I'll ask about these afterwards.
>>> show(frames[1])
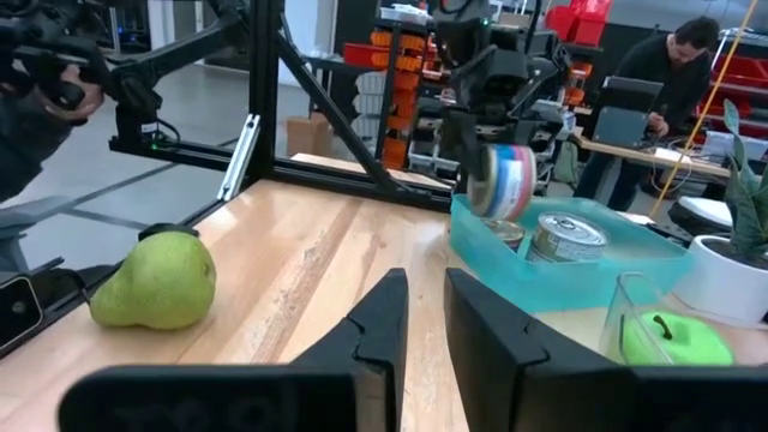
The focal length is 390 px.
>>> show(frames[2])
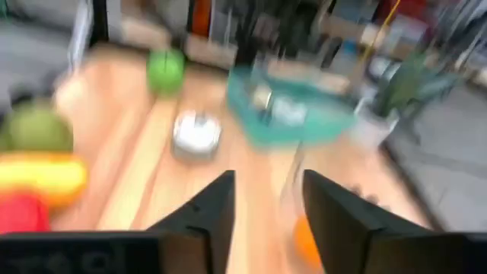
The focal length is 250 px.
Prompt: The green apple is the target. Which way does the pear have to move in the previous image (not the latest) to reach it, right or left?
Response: Right

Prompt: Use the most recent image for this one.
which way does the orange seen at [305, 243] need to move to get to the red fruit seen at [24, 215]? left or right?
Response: Left

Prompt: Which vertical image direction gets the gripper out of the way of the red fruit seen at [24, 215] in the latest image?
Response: Up

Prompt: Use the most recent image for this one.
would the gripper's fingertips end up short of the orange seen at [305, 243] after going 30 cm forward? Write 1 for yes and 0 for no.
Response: 0

